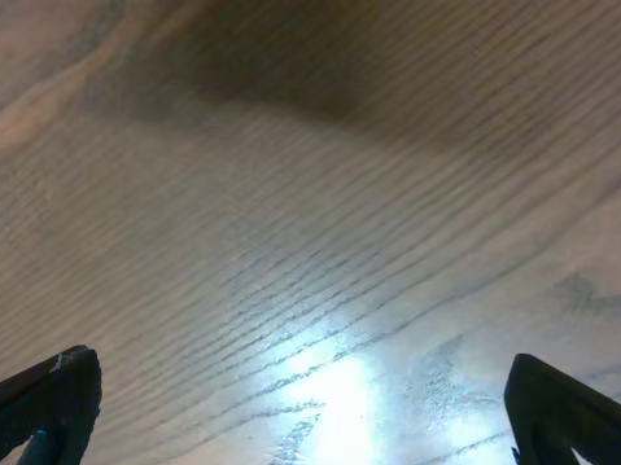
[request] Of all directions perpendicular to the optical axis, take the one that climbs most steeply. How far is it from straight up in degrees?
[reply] 79 deg
